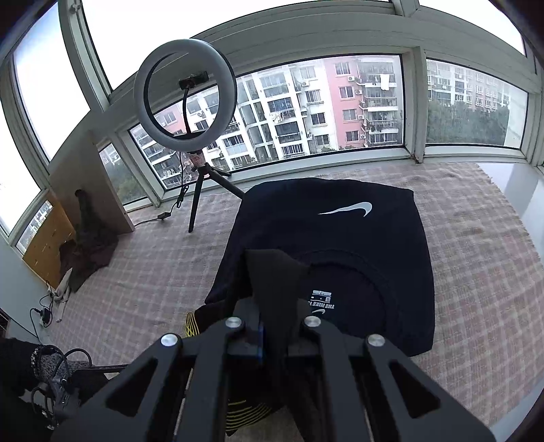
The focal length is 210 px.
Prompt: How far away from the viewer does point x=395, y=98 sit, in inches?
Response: It's roughly 16.8 in from the lens.

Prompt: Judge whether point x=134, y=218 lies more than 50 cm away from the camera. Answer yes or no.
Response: yes

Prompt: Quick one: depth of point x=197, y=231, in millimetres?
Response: It's about 533 mm away.

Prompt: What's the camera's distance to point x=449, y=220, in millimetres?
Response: The camera is 334 mm from point x=449, y=220.

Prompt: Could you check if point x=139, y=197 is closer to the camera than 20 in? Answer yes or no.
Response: no

